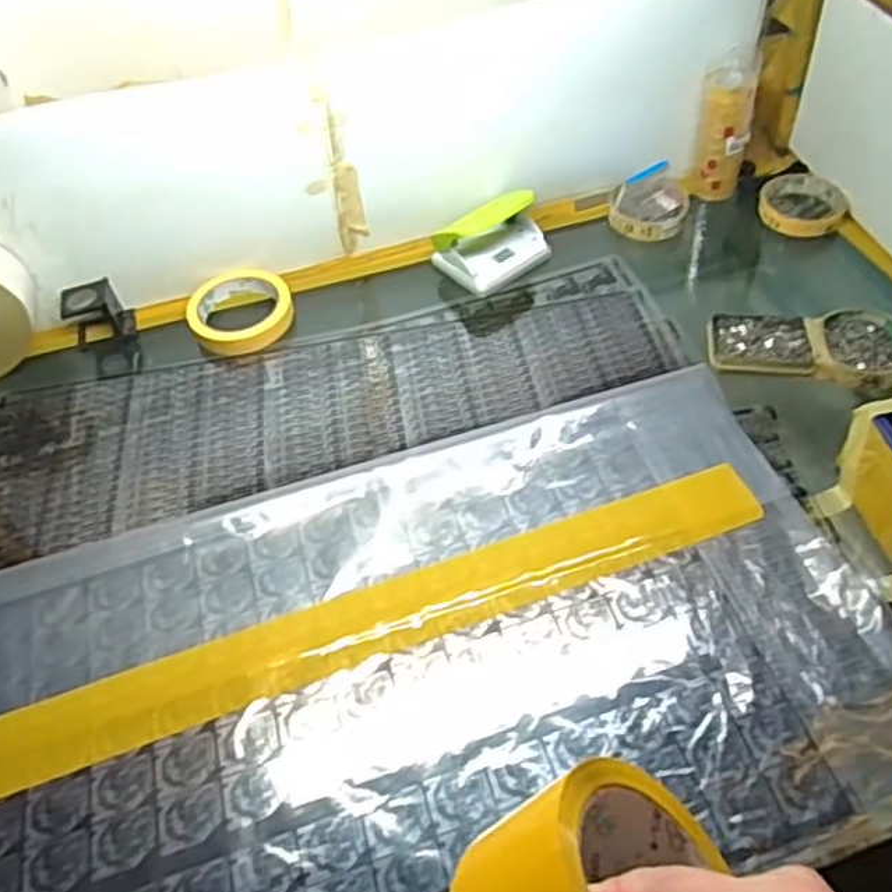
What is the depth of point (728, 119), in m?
0.859
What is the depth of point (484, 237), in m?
0.809
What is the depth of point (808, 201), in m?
0.880
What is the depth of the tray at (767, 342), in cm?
74.7
